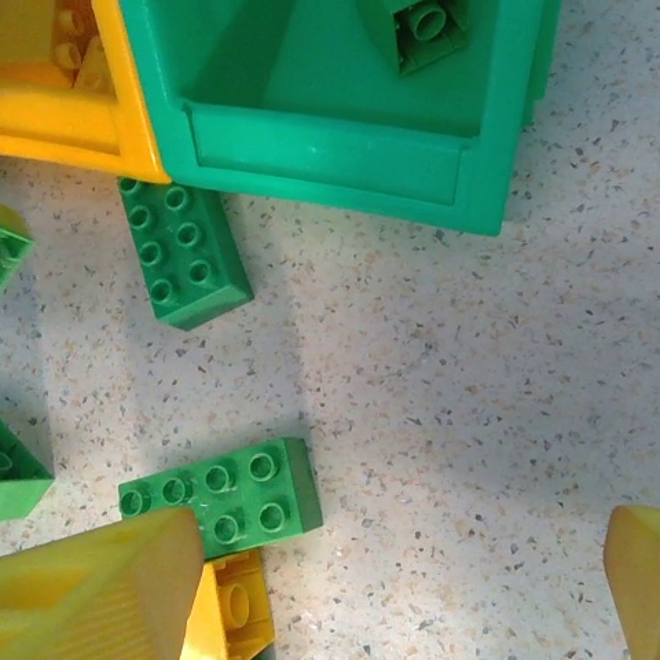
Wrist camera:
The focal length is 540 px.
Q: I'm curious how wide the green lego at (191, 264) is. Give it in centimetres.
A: 3.4 cm.
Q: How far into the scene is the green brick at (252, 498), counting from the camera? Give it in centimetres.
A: 17.4 cm.
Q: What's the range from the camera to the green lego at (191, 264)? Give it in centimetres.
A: 19.1 cm.
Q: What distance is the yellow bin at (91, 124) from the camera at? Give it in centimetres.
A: 19.2 cm.
